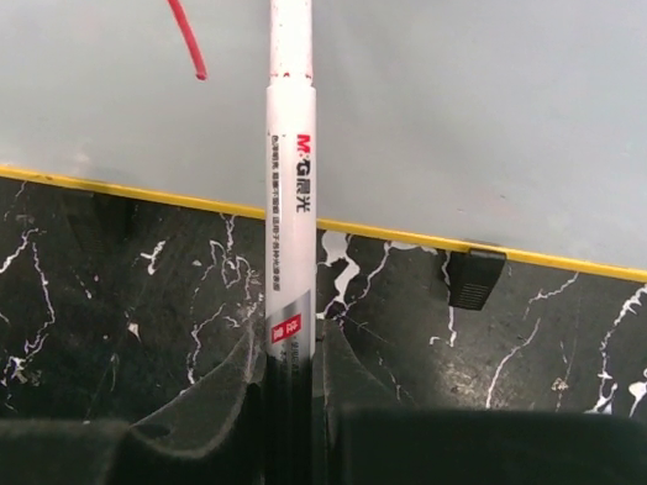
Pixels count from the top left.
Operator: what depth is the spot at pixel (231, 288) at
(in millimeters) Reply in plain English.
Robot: The range from the camera to the spot at pixel (231, 288) is 233 mm.
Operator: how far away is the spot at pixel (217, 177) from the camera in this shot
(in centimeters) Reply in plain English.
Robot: The z-distance from the camera to the spot at pixel (217, 177) is 18.7 cm.
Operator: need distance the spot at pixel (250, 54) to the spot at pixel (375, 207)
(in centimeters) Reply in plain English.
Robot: Straight-line distance, the spot at pixel (250, 54) to the spot at pixel (375, 207): 7.0 cm.
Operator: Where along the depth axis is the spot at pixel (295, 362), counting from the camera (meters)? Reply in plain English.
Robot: The distance from the camera to the spot at pixel (295, 362) is 0.103 m.
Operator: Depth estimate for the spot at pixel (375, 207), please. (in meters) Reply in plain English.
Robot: The camera sees the spot at pixel (375, 207) at a depth of 0.186 m.
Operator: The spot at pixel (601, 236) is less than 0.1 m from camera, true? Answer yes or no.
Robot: No.
